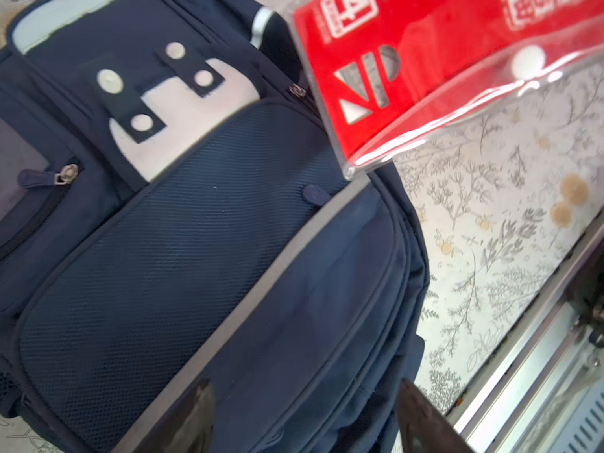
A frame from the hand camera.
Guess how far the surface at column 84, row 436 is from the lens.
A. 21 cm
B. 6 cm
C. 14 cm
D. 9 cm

C

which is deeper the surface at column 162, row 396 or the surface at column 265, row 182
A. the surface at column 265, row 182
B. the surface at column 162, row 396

A

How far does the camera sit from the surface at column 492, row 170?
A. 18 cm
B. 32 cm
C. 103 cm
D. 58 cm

B

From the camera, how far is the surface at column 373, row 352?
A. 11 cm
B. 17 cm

B

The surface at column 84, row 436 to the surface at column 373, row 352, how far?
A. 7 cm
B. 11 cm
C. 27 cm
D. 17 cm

D

